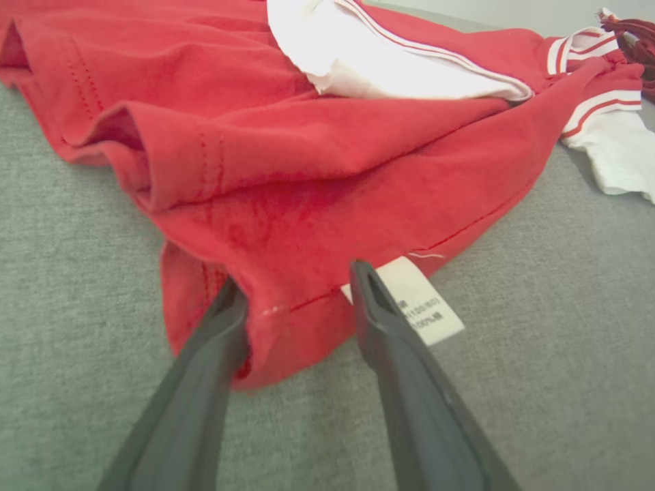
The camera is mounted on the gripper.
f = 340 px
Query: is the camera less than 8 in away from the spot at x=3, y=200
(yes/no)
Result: yes
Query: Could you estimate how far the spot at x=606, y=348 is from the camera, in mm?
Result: 155 mm
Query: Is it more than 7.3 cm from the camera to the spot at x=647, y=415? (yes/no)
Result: yes
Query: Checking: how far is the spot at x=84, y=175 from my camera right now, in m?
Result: 0.111 m
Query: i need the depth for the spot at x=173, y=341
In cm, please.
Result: 9.3 cm
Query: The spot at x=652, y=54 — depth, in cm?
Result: 38.3 cm
